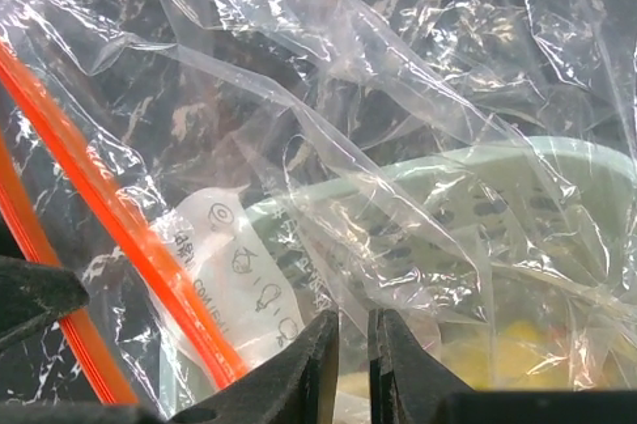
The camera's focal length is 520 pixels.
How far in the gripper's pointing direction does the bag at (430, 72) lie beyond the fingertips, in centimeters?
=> Looks like 28.4 cm.
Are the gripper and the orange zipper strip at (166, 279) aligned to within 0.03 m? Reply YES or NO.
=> NO
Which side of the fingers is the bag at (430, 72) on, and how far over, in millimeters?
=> Just about 51 mm to the right.
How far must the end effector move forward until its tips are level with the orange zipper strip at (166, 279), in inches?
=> The orange zipper strip at (166, 279) is 1.1 in ahead.
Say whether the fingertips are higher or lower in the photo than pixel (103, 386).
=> The fingertips are higher in the photo.
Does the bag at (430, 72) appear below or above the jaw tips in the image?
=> The bag at (430, 72) appears above the jaw tips in the image.
